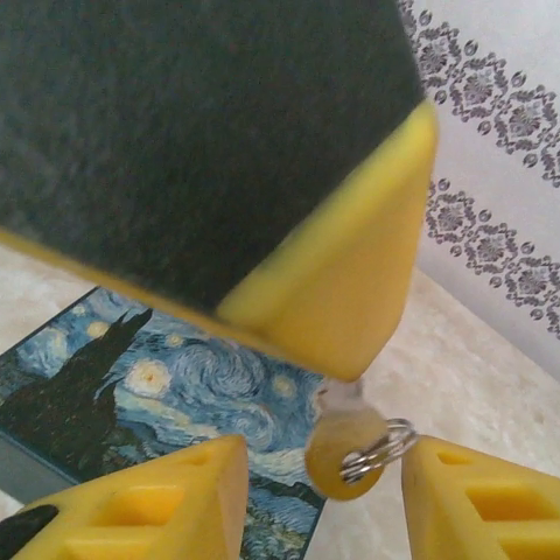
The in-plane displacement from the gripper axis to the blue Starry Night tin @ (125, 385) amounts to 10 cm to the left and 8 cm down.
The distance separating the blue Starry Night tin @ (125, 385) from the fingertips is 17 cm.
